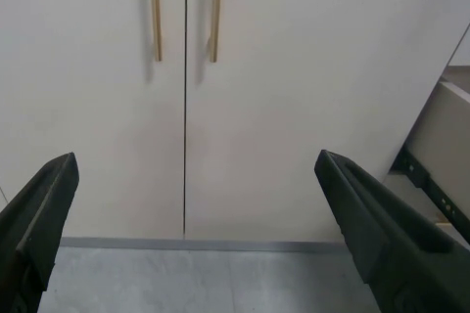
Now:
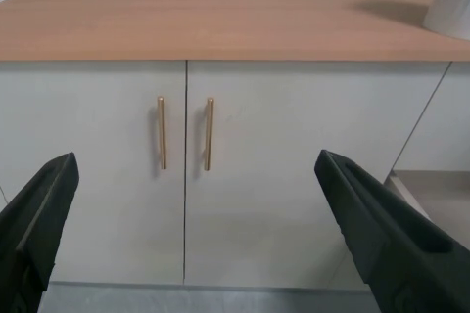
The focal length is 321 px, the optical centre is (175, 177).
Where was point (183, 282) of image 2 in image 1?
[184, 236]
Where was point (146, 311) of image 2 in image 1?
[140, 273]
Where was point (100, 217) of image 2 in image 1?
[83, 143]
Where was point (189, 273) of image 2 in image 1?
[190, 223]
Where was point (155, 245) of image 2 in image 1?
[150, 184]
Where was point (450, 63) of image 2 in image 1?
out of view
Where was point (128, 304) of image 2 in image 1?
[120, 266]
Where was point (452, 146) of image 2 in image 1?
out of view
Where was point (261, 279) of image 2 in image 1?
[275, 230]
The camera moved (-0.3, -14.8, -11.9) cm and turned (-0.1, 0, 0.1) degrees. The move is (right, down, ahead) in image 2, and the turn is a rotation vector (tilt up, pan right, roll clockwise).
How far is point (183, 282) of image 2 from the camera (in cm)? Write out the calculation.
In image 1: (184, 236)
Lens distortion: small
Without the rotation = (184, 236) rotated by (0.1, 0, -0.1) degrees = (184, 235)
Disparity in y = 235 - 282 = -47 px
Pixels from centre = 235 - 177 = 58 px
Depth = (focal length · move down - pixels from centre · move ahead) / disparity = (321 · (-14.8) - 58 · (-11.9)) / (-47) = (-4750.8 - (-690.2)) / (-47) = -4060.6 / (-47) = 86.4 cm
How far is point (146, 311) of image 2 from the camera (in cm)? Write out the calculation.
In image 1: (140, 273)
Lens distortion: small
Without the rotation = (140, 273) rotated by (0.1, 0, -0.1) degrees = (140, 272)
Disparity in y = 272 - 311 = -39 px
Pixels from centre = 272 - 177 = 95 px
Depth = (focal length · move down - pixels from centre · move ahead) / disparity = (321 · (-14.8) - 95 · (-11.9)) / (-39) = (-4750.8 - (-1130.5)) / (-39) = -3620.3 / (-39) = 92.8 cm
